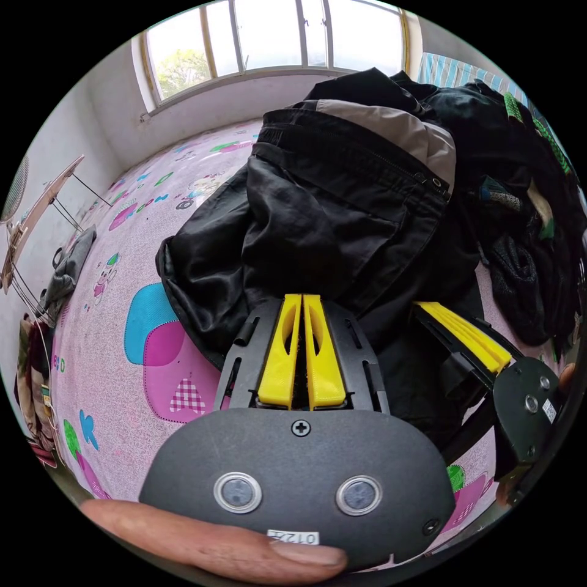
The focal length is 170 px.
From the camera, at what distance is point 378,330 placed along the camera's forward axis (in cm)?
15.4

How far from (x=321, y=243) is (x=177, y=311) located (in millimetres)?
164

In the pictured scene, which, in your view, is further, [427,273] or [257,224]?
[257,224]

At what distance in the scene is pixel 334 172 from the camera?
17.6 centimetres

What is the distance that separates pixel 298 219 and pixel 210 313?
13.5 cm

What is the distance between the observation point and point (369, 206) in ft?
0.540

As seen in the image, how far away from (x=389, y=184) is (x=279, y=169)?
145 mm

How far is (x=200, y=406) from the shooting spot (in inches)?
6.00

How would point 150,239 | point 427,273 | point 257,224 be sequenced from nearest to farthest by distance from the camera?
point 427,273 → point 257,224 → point 150,239

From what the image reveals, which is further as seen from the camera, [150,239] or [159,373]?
[150,239]

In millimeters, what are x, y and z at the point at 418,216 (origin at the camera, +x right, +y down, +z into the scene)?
(133, -89, 146)

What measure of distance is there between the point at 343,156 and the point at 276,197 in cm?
10.3

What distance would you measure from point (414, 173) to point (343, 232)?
4.69 inches

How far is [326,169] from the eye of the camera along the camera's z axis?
0.179 m

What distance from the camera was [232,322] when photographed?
16.5 centimetres

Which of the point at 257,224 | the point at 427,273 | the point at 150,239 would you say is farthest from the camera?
the point at 150,239

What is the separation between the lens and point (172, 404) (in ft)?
0.491

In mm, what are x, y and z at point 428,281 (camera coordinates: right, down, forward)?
(140, -18, 150)

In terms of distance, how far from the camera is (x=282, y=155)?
196mm

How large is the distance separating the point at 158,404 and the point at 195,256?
0.193 metres

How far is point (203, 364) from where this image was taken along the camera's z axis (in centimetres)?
17.5

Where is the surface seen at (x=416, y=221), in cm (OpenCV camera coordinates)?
(13.0, -8.3, 14.8)
